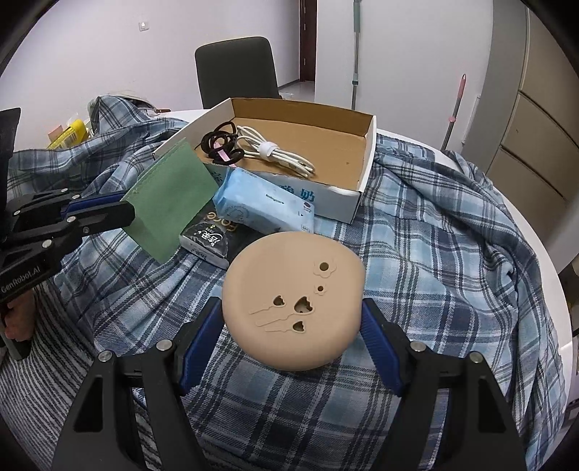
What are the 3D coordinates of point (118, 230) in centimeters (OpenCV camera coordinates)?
(-19.4, -1.3, 20.1)

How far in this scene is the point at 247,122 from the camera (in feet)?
1.077

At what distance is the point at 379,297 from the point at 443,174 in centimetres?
19.0

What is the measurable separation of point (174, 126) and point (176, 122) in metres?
0.011

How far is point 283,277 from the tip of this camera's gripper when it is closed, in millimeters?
20

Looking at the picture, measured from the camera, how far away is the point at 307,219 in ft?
0.560

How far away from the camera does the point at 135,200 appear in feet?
0.482

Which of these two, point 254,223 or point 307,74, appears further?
point 307,74

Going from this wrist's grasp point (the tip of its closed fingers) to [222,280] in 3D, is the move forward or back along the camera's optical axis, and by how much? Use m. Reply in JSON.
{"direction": "forward", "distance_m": 0.032}

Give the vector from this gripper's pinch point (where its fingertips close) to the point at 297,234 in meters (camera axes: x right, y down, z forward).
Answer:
(0.004, -0.041, 0.005)

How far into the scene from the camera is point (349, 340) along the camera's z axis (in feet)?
0.329

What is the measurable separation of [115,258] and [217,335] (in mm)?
162

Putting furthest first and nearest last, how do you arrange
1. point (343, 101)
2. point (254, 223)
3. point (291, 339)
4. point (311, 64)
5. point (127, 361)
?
point (311, 64) → point (343, 101) → point (254, 223) → point (291, 339) → point (127, 361)

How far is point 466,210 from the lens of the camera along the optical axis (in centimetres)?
17.6

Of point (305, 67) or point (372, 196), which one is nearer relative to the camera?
point (372, 196)

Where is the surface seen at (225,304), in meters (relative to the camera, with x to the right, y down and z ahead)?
(-0.034, 0.033, 0.113)

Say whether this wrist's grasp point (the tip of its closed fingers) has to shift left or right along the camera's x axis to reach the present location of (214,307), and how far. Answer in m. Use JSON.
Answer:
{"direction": "left", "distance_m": 0.039}

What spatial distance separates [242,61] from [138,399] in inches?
43.77

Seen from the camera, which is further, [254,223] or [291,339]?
[254,223]

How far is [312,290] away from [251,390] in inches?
2.97

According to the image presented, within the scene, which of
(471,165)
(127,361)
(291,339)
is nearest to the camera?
(127,361)

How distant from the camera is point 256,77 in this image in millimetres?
819

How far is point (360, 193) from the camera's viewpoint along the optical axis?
0.168 m

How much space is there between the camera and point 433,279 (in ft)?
0.484

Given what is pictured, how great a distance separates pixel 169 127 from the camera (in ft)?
0.938

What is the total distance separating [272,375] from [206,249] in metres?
0.101

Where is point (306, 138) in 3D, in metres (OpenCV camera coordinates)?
(0.025, -0.145, 0.289)
